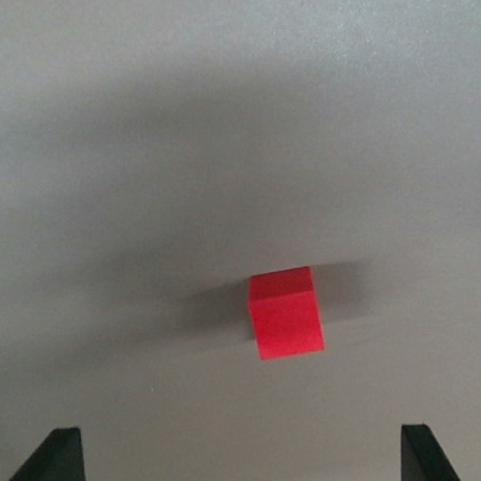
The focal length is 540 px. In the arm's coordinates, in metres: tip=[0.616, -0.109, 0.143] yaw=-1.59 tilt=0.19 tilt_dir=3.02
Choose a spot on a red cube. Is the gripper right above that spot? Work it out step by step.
Red cube: pixel (283, 307)
Going straight down, the gripper lands at: (261, 264)
Offset right in the picture: about 0.012 m
Offset up in the picture: about -0.012 m
Picture right, in the arm's axes = (cos(yaw), sin(yaw)) = (cos(-1.59), sin(-1.59)) = (-0.019, -1.000)
Picture up, in the arm's axes = (-sin(yaw), cos(yaw)) = (1.000, -0.019)
Move = offset right * picture right + offset up * picture up = 0.012 * (-0.019, -1.000) + (-0.012) * (1.000, -0.019) = (-0.012, -0.012) m
Goal = tip + move = (0.616, -0.109) + (-0.012, -0.012) = (0.604, -0.121) m
Length of the move = sqrt((-0.012)^2 + (-0.012)^2) = 0.017 m
Lined up (within 0.02 m)? 0.017 < 0.02, so yes
